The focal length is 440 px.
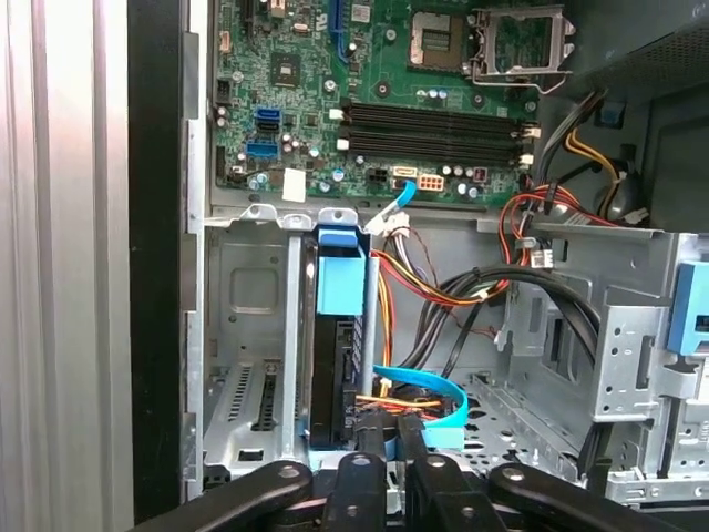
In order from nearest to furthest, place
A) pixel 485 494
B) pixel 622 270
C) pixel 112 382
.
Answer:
pixel 485 494 < pixel 622 270 < pixel 112 382

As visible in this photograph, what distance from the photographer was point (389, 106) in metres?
0.33

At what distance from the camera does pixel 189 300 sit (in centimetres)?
18.4

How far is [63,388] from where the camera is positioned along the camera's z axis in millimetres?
349

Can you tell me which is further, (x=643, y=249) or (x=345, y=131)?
(x=345, y=131)

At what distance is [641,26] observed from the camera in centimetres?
25.8

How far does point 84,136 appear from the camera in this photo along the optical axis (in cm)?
32.7

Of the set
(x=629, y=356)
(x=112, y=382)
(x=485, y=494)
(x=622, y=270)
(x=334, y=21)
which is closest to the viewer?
(x=485, y=494)

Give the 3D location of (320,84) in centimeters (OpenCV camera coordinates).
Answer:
(-2.5, -14.0, 32.7)

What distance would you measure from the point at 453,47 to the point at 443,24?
0.02 meters

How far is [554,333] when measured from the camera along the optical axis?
389 mm

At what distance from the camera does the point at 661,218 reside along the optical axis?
0.36 metres

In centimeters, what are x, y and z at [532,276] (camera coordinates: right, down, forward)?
(12.1, 0.3, 29.6)

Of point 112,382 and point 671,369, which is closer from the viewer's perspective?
point 671,369

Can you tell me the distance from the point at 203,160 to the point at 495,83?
254 mm

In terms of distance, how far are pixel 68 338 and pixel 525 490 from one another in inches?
14.31

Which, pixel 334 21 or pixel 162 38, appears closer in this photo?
pixel 162 38

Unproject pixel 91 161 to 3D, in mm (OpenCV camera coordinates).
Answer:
(-200, -84, 330)

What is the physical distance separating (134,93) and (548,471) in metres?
0.29

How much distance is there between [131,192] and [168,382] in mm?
78

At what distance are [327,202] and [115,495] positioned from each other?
1.000 ft

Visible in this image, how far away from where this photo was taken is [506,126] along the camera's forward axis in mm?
346

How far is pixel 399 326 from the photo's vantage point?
37.2 centimetres
